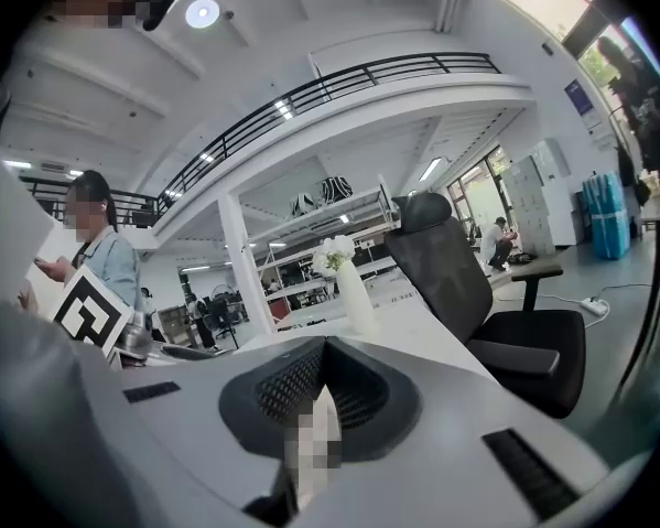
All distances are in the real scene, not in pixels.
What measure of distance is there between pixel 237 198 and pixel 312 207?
4.014 ft

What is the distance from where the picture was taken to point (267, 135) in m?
1.680

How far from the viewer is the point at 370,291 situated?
7.601 ft

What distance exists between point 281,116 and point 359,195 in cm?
179.3

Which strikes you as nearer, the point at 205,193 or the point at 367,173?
the point at 205,193

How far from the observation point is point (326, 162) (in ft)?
7.567

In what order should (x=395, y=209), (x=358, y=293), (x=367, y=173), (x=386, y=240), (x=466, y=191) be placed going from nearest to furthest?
(x=358, y=293) < (x=386, y=240) < (x=395, y=209) < (x=367, y=173) < (x=466, y=191)

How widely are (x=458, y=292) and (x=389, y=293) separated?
4.586ft

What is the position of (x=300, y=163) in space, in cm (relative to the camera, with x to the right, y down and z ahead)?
(-47.9, -160.1, 237.2)

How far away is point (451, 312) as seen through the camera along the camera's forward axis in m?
0.533

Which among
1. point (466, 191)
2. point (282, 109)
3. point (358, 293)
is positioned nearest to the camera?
point (358, 293)

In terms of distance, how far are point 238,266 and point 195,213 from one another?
127.7 cm

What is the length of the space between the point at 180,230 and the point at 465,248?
387.0 centimetres

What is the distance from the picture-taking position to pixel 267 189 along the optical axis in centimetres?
281.2

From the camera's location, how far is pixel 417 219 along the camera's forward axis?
61.1 centimetres

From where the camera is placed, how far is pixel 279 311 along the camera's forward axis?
2.509 m

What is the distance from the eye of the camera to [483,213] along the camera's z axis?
3.631 meters

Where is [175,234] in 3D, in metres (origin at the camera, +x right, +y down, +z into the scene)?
(-2.916, -0.519, 2.437)

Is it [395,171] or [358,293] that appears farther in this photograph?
[395,171]

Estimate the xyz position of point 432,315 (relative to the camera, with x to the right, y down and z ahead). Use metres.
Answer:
(0.254, 0.132, 0.370)

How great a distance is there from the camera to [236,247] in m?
2.039

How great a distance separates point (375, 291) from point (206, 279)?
5.325 m

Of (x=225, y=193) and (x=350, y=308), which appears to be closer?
(x=350, y=308)
